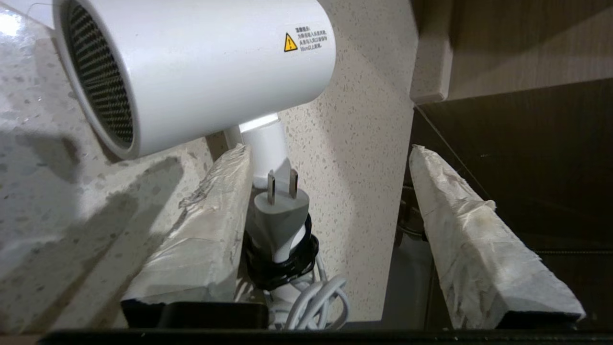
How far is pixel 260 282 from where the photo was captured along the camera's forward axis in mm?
181

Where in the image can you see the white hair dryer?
[191, 71]

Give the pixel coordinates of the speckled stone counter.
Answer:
(364, 144)

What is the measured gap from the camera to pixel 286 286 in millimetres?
182
